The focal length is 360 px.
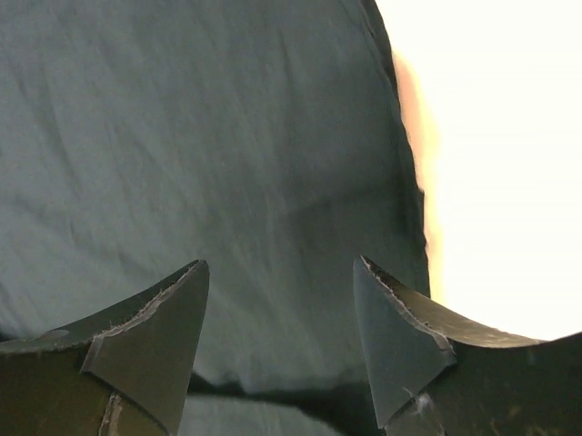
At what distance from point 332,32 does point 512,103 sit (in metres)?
0.077

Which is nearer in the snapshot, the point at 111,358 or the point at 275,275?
the point at 111,358

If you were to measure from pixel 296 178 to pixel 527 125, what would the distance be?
0.100 metres

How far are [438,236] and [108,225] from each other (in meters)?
0.202

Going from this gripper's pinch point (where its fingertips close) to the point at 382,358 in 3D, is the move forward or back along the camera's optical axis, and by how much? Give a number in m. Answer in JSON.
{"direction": "back", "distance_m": 0.047}

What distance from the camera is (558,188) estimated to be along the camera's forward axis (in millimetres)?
143

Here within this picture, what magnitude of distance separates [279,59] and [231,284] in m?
0.129

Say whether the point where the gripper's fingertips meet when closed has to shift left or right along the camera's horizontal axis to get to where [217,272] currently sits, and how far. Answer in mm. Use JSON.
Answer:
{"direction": "left", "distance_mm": 40}

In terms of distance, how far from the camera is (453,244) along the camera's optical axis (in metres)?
0.165

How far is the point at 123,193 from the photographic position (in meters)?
0.221

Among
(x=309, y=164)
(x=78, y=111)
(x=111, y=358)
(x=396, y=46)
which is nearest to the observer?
(x=111, y=358)

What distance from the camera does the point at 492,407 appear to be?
5.2cm

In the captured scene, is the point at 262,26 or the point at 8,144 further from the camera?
the point at 8,144

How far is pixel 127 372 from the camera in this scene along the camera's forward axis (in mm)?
77

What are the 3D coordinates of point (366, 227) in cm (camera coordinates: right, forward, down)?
(3.5, 17.5, 0.3)

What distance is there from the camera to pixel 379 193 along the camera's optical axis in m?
0.166

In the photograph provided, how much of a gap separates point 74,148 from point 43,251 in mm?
99

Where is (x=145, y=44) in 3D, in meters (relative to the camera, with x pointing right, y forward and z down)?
(-0.074, 0.180, -0.089)

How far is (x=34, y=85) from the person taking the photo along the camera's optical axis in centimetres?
21.4

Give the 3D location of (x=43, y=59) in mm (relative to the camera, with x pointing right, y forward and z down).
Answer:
(-144, 205, -93)

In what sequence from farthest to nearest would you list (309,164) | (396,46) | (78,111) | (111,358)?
(78,111), (309,164), (396,46), (111,358)

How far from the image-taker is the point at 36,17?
196mm

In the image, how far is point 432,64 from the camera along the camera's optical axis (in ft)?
0.465

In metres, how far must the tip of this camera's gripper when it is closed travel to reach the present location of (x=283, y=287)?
0.060

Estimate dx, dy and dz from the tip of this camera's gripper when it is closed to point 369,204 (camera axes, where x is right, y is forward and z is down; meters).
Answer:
(0.042, 0.021, -0.027)

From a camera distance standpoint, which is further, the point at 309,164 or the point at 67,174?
the point at 67,174

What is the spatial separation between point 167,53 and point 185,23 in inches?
0.68
